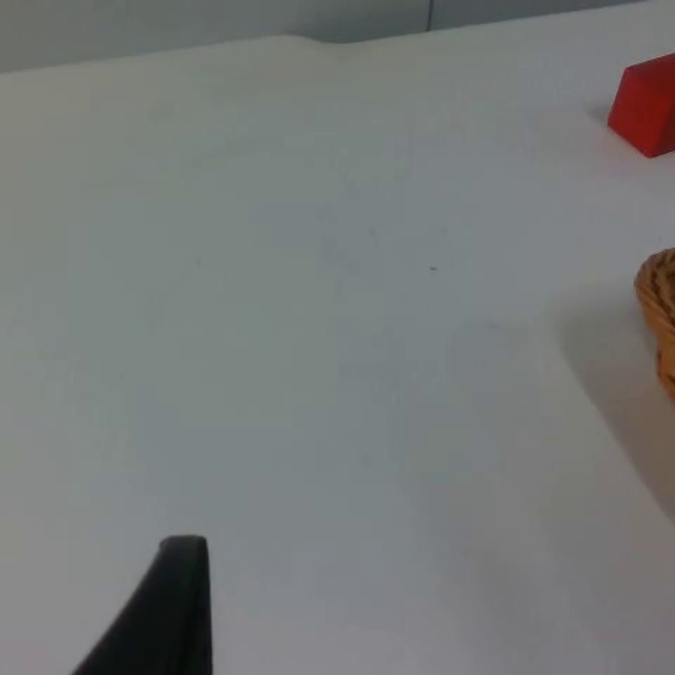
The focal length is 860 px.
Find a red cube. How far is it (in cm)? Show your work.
Location: (641, 116)
Endpoints: (641, 63), (641, 152)
Size in pixels = 152 - 63 = 89 px
Physical size: about 6.1 cm
Depth = focal length * physical size / size in pixels = 860 * 6.1 / 89 = 58.9 cm
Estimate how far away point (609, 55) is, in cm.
71.5
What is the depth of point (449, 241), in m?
0.573
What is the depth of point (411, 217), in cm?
59.1
